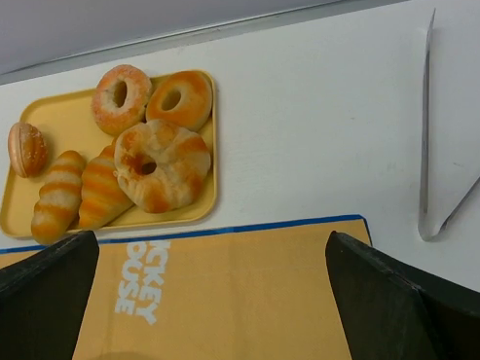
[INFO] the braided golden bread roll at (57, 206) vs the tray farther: tray
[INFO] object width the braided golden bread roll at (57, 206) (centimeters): 5.3
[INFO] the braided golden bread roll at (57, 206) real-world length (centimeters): 12.6
